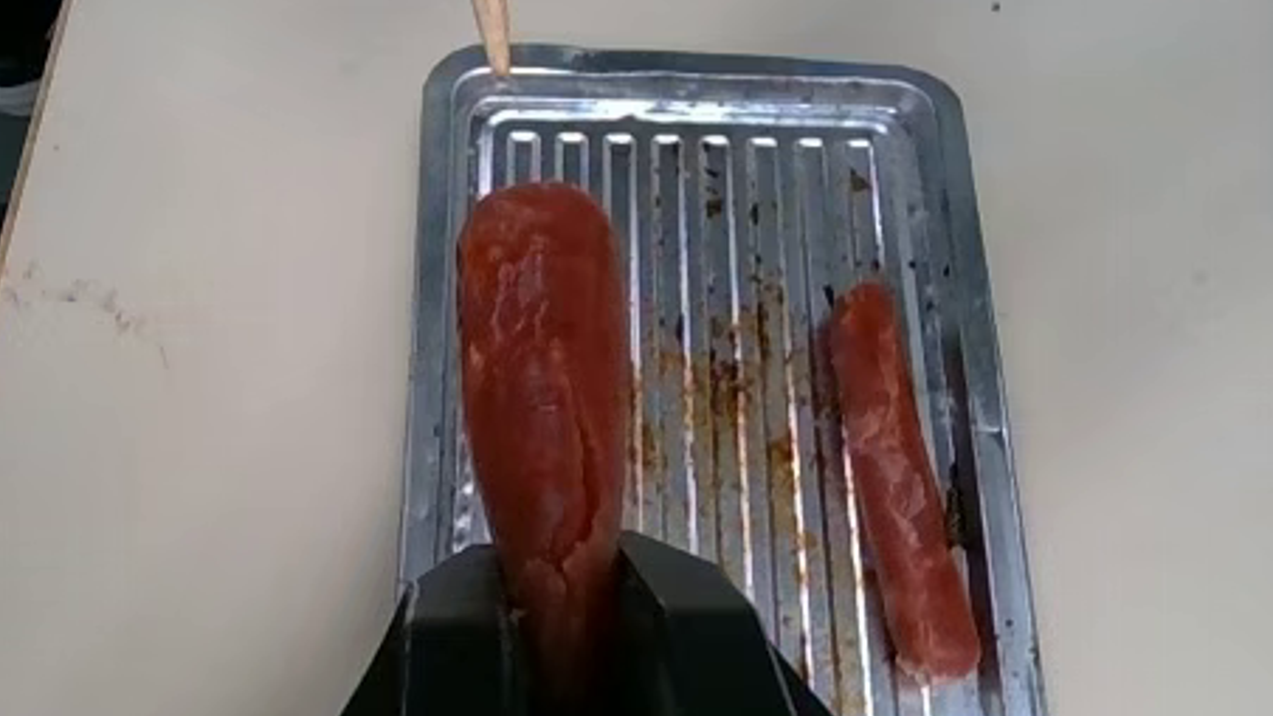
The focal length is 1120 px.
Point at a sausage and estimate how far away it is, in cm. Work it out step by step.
Location: (927, 610)
Edge pixels: (847, 293), (945, 678)
Size in pixels = √((945 - 847)² + (678 - 293)²) = 397 px
True size ≈ 9.3 cm
Distance = focal length × true size / size in pixels = 1120 × 9.3 / 397 = 26.2 cm
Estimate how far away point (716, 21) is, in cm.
31.0
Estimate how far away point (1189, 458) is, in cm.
26.4
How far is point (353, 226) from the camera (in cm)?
29.7
